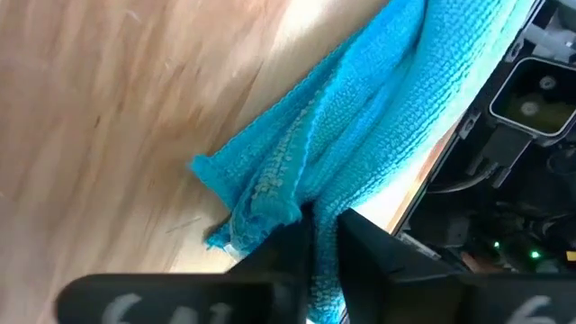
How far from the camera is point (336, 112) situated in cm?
9.9

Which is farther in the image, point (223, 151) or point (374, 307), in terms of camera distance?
point (223, 151)

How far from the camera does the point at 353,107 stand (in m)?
0.101

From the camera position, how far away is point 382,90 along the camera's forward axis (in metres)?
0.103

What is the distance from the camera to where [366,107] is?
4.02 inches

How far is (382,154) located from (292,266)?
54 mm

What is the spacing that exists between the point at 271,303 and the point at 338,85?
78 mm

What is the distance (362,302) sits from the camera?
7.0cm

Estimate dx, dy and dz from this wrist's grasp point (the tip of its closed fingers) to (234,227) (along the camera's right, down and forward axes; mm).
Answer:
(-29, 2, -12)

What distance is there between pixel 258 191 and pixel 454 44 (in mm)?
82

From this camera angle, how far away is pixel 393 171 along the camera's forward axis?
9.8 cm

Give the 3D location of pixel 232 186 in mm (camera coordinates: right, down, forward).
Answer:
(-19, 7, 94)

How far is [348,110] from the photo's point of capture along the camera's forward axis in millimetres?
100

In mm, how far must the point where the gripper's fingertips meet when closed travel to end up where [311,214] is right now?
18

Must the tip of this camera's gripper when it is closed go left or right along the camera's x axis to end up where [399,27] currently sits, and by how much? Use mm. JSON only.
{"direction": "right", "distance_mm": 28}

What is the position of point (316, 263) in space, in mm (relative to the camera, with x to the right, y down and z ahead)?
(8, 31, 93)

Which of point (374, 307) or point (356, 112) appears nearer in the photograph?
point (374, 307)

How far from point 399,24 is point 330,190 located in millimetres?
62

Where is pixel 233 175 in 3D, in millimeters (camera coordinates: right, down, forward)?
(-18, 3, 93)

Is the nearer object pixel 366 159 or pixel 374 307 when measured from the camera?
pixel 374 307

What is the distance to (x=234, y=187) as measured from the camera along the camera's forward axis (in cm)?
9.4

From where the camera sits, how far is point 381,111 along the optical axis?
10.2 centimetres

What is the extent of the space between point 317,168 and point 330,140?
0.011 meters
